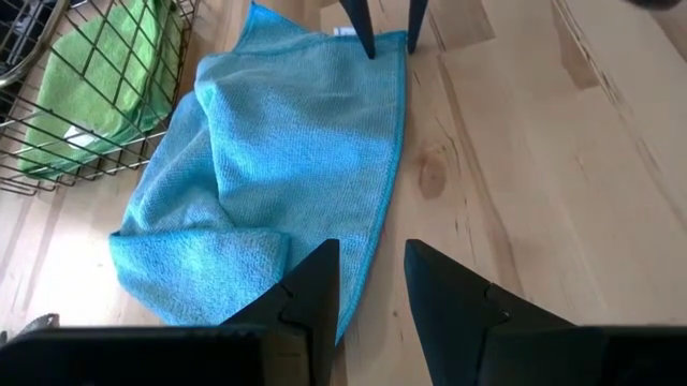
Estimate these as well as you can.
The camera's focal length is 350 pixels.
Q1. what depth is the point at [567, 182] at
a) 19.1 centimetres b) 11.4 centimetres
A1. a) 19.1 centimetres

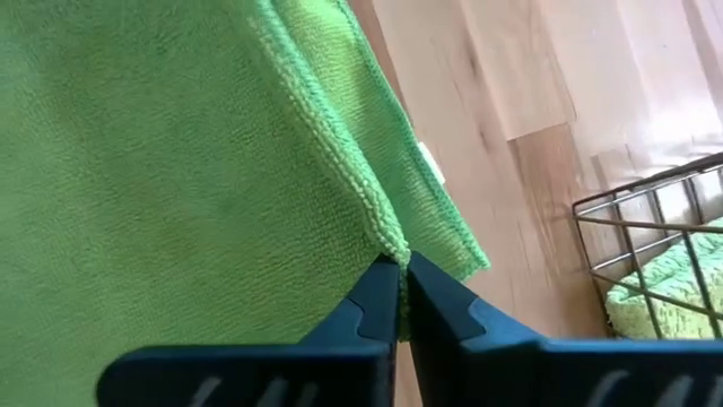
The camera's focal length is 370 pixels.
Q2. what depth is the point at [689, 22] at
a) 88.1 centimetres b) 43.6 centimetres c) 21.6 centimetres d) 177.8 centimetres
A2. c) 21.6 centimetres

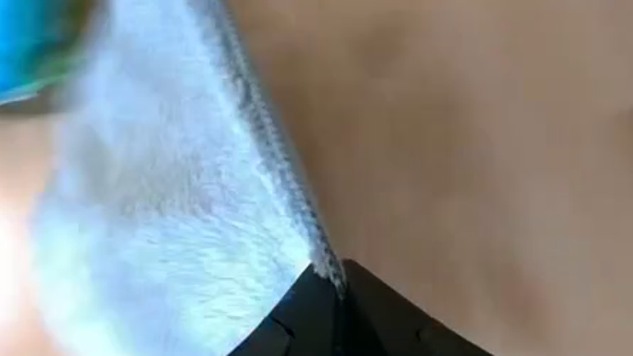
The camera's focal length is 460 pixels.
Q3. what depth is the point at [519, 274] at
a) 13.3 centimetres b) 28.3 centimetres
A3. b) 28.3 centimetres

